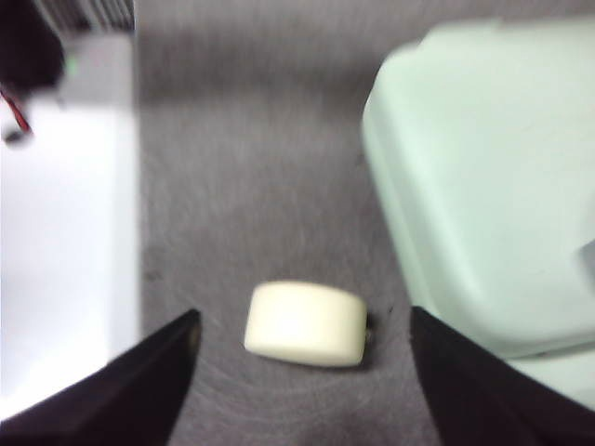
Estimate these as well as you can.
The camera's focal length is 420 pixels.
Q1. Which is at less depth: the surface at 301,247 or the smooth bun near 306,324?
A) the smooth bun near 306,324
B) the surface at 301,247
A1. A

Q2. Is it the surface at 439,267 or the surface at 89,101 that's closer to the camera?
A) the surface at 439,267
B) the surface at 89,101
A2. A

Q3. Report the point-to-point distance between the surface at 572,91 and the smooth bun near 306,324.
A) 83 millimetres
B) 177 millimetres
C) 39 millimetres
A3. B

Q4. Give me the range from the camera to the surface at 572,91.
A) 211 millimetres
B) 1831 millimetres
C) 891 millimetres
D) 433 millimetres
A4. A

Q5. What's the as-the-crow-flies distance from the surface at 301,247 to the surface at 439,267?
A) 342 millimetres
B) 104 millimetres
C) 620 millimetres
D) 189 millimetres
A5. B

Q6. How far does the camera sit from the surface at 520,66?
A) 358 millimetres
B) 587 millimetres
C) 218 millimetres
D) 962 millimetres
A6. C

